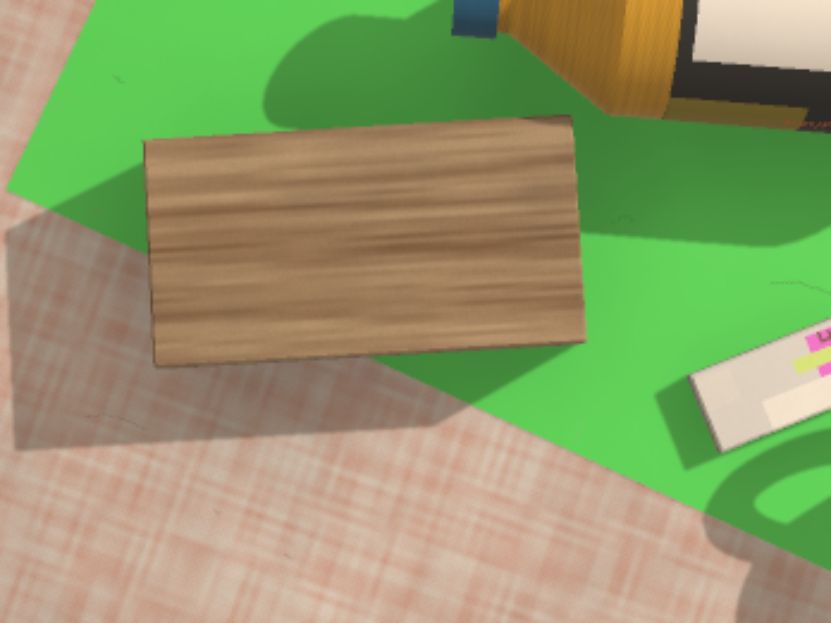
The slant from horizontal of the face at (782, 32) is 21°.
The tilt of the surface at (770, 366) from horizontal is 0°.
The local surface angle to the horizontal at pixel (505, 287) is 0°.
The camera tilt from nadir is 2°.
